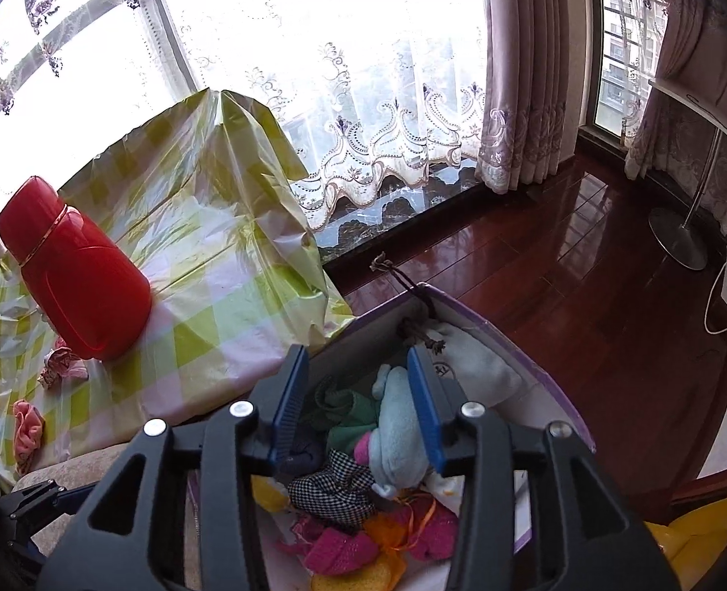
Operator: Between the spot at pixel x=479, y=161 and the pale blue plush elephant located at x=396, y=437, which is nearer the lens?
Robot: pale blue plush elephant located at x=396, y=437
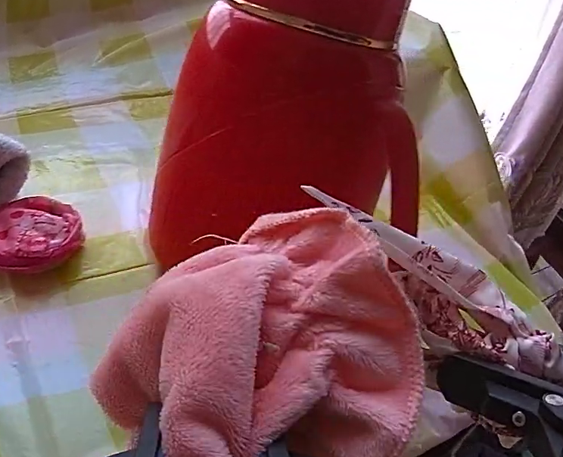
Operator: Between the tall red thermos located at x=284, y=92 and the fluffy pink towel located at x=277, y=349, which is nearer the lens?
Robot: fluffy pink towel
